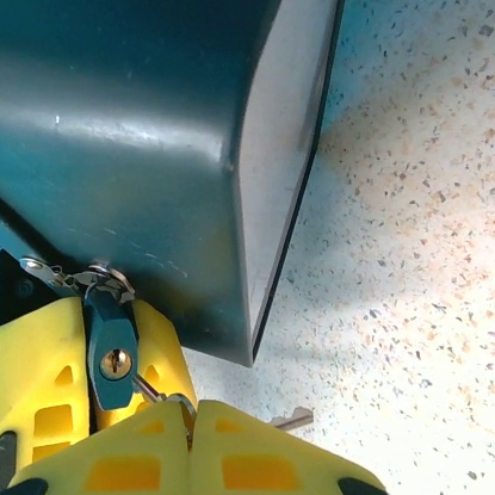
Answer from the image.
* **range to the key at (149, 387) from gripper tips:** 1.5 in.
